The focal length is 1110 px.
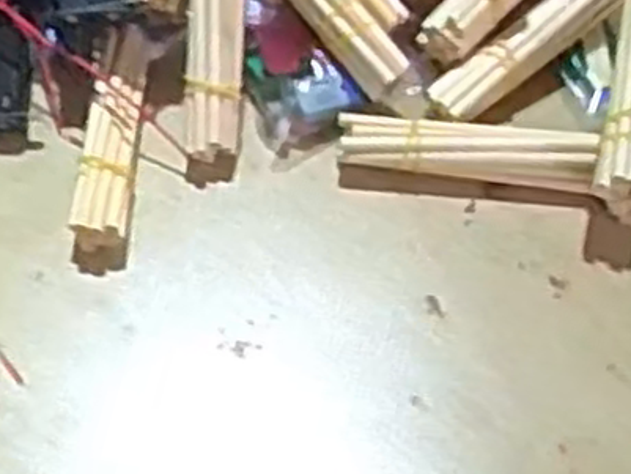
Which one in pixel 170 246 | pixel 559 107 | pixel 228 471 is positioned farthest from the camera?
pixel 559 107

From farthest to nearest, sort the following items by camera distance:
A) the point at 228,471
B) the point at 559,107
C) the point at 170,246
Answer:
the point at 559,107
the point at 170,246
the point at 228,471

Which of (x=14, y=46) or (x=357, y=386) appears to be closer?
(x=357, y=386)

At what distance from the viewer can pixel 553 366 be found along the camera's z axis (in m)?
0.393

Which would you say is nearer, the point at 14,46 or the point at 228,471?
the point at 228,471

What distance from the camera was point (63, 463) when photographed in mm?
362

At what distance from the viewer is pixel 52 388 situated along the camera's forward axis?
375mm

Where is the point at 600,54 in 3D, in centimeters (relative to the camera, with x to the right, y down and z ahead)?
(11.6, -7.4, 45.8)

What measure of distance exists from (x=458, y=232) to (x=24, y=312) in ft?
0.535

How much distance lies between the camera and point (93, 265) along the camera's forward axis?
40.1 centimetres

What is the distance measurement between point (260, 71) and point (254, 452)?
0.154m

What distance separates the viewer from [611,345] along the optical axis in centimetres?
39.9

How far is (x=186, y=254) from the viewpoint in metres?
0.407

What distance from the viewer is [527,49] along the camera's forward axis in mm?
439

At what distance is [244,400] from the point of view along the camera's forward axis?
378 millimetres

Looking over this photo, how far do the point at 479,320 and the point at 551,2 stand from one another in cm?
13.8

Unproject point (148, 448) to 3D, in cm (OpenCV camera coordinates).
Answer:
(-5.5, 7.0, 36.7)

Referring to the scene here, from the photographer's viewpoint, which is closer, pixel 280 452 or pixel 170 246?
pixel 280 452

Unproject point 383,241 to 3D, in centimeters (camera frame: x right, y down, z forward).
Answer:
(2.5, 0.2, 41.8)

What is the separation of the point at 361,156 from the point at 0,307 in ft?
0.475

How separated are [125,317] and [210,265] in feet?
0.122

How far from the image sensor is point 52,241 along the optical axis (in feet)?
1.340

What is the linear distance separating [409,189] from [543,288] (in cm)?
6.4
